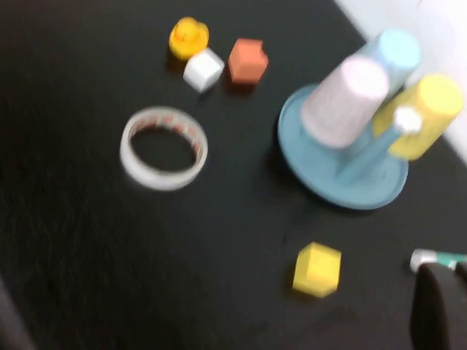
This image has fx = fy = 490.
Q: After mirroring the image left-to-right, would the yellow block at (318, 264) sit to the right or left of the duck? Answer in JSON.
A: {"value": "left"}
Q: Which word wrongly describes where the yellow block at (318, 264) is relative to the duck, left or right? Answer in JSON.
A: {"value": "left"}
